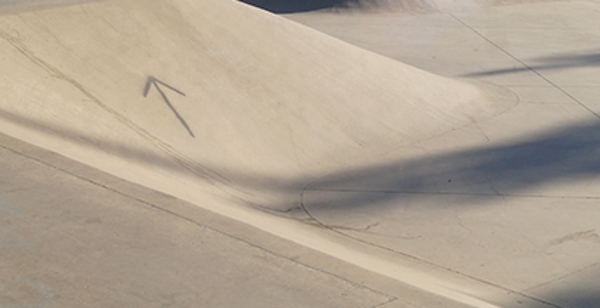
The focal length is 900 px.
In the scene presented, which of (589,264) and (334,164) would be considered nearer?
(589,264)

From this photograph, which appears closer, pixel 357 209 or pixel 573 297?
pixel 573 297

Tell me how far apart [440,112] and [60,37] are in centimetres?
449

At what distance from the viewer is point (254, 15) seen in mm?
10812

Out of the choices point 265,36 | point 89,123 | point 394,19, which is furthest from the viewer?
point 394,19

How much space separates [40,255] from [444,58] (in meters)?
10.7

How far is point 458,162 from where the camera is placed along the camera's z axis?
9.03 meters

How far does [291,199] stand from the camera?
25.8 feet

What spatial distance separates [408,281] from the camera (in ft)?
17.1

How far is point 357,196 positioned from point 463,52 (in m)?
7.28

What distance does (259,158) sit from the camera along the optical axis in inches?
333

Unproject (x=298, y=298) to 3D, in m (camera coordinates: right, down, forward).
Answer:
(-0.01, 0.66, 4.15)

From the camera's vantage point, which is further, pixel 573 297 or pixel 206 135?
pixel 206 135

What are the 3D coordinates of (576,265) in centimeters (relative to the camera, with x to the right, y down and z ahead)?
(201, 81, 653)

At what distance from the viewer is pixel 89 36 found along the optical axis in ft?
28.8

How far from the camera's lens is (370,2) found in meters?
18.0

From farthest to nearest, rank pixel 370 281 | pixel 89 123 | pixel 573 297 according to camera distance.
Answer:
pixel 89 123 → pixel 573 297 → pixel 370 281

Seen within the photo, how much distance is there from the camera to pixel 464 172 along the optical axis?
8.72 m

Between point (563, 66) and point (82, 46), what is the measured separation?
7947 mm

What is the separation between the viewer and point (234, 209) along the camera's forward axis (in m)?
6.65

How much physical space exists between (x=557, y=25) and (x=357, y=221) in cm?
1151

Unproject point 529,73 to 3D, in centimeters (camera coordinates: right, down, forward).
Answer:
(335, -117, 1313)

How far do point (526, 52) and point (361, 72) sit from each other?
16.5ft
